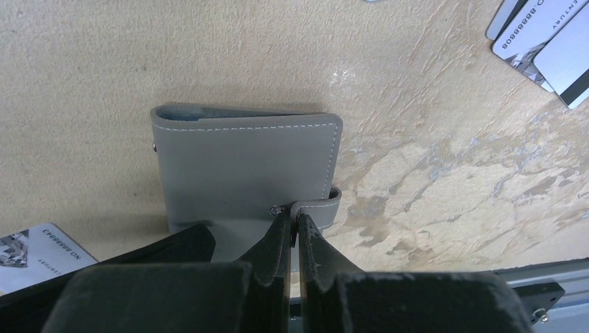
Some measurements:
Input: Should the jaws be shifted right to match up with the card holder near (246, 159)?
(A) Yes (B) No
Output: (B) No
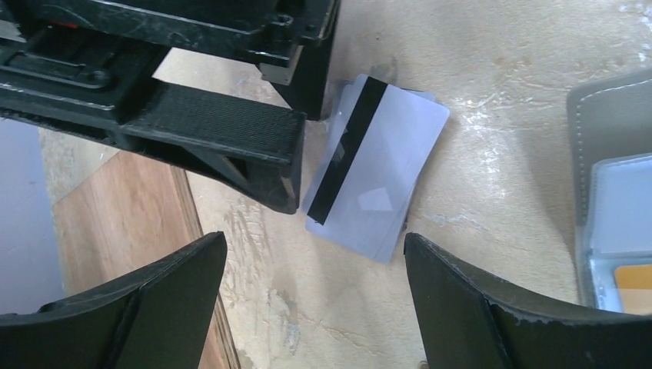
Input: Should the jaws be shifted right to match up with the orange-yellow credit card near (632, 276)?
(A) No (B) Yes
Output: (B) Yes
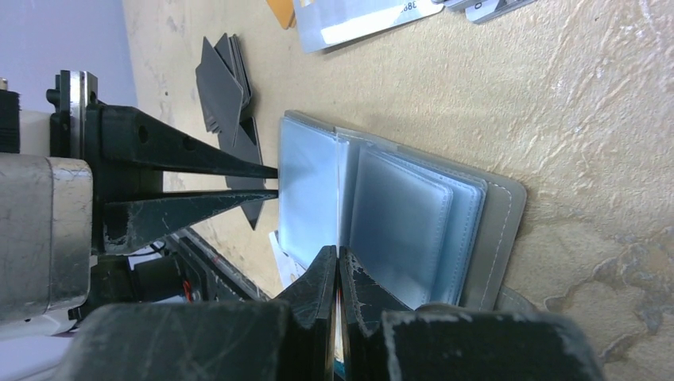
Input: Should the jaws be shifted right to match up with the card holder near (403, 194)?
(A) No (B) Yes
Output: (B) Yes
